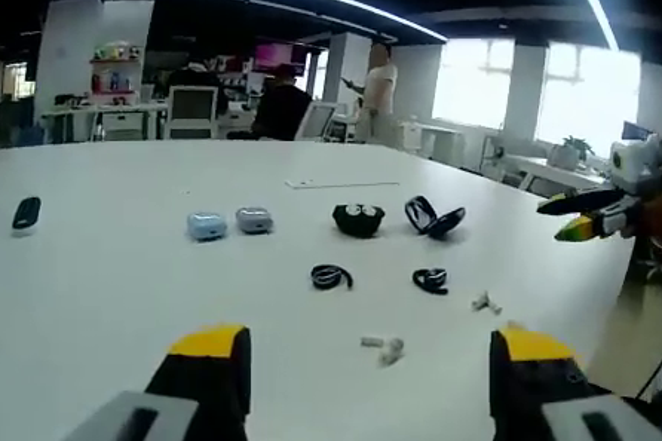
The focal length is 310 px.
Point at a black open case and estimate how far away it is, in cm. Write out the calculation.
Location: (358, 220)
Opposite edges: (336, 221), (382, 221)
Span in the image = 382 - 336 = 46 px
Real span ≈ 6.6 cm
Distance from the camera = focal length * real span / span in the image = 310 * 6.6 / 46 = 44.5 cm
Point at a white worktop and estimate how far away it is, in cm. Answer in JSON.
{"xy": [110, 256], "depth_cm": 25.5}
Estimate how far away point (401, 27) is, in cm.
547.3
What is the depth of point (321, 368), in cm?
19.7
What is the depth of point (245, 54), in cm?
558.7
